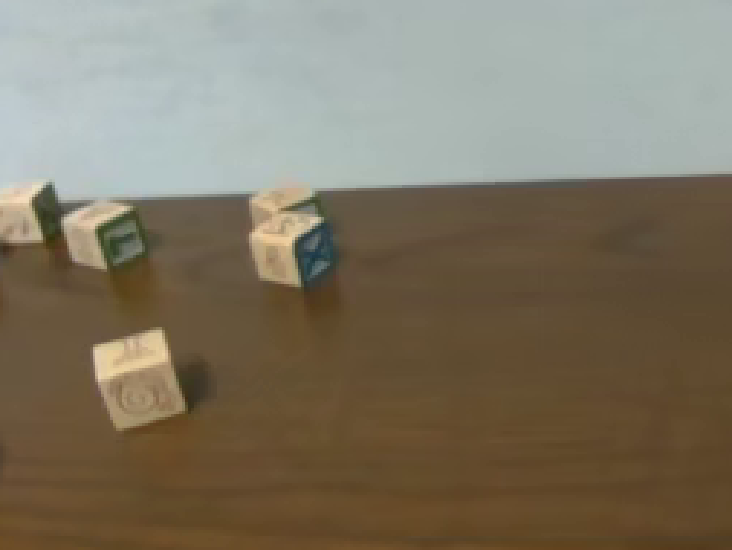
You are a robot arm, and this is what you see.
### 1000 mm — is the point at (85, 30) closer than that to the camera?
yes

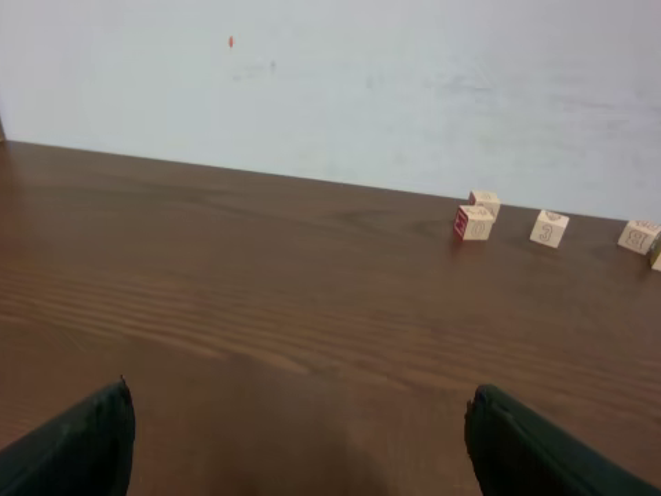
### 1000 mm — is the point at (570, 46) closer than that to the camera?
yes

